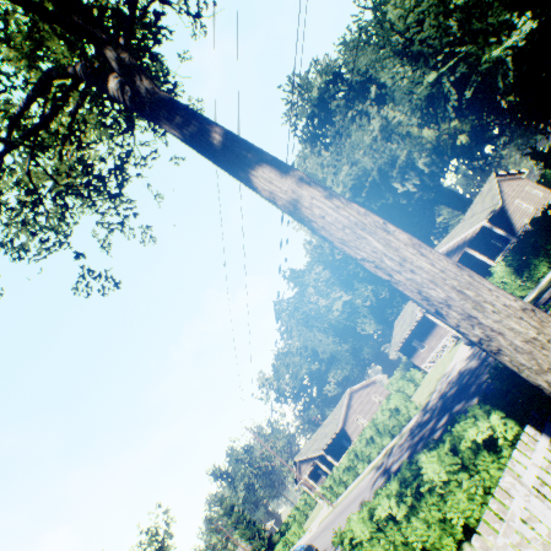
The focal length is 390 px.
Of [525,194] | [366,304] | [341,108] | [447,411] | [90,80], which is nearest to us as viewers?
[90,80]

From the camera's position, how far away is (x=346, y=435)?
5032 centimetres

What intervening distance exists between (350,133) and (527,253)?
3993 centimetres

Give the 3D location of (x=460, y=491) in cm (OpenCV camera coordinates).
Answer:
(362, 422, 733)

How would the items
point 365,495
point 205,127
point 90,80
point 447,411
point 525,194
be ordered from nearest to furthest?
point 205,127 → point 90,80 → point 447,411 → point 365,495 → point 525,194

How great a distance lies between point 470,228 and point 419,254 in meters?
30.5

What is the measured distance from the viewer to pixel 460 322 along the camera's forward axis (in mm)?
3927

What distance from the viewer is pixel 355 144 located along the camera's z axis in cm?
5285

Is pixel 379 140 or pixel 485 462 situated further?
pixel 379 140

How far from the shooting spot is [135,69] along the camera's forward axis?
246 inches

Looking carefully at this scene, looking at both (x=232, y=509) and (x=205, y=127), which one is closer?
(x=205, y=127)

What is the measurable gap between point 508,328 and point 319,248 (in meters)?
57.7

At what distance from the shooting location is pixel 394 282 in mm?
4289

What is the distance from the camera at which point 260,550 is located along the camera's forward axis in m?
53.7

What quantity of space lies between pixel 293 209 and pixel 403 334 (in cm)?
4336

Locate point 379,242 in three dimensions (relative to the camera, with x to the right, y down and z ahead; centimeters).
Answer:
(115, -34, 435)

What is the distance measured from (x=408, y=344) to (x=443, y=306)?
146 feet

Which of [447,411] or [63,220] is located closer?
[63,220]

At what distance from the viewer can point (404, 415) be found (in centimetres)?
3001

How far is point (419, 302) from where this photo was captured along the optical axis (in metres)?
4.17

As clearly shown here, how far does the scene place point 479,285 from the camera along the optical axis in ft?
12.9

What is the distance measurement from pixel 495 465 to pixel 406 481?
7.21ft

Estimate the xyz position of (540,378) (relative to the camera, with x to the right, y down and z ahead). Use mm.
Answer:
(2488, 977, 3612)
